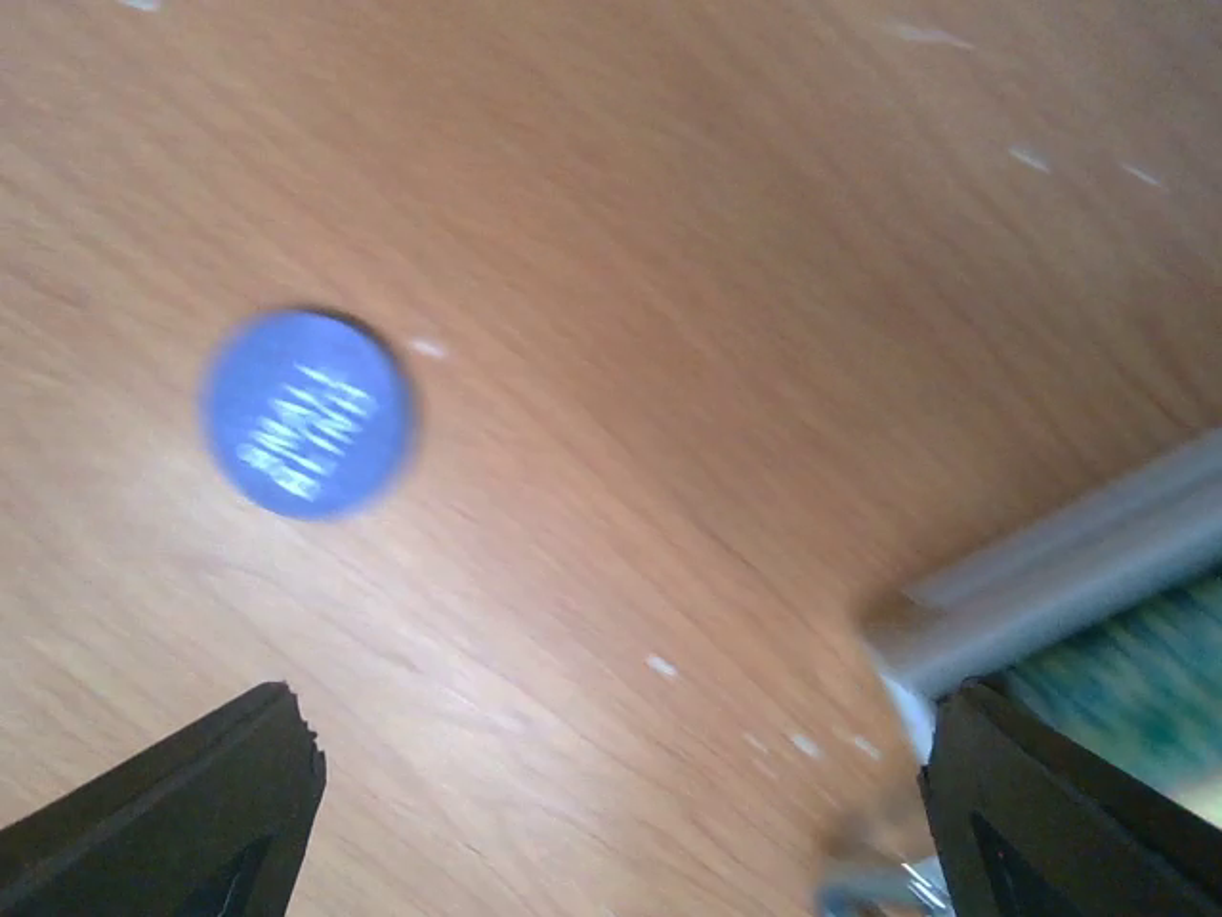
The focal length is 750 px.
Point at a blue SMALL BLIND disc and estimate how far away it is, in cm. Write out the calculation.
Location: (308, 400)
Edges: (226, 342), (386, 484)
Apparent size = √((386 - 226)² + (484 - 342)²) = 214 px
Actual size ≈ 4.7 cm
Distance from the camera = focal length × actual size / apparent size = 750 × 4.7 / 214 = 16.5 cm
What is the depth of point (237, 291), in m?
0.166
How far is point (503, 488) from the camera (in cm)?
17.3
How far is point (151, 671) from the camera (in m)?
0.183
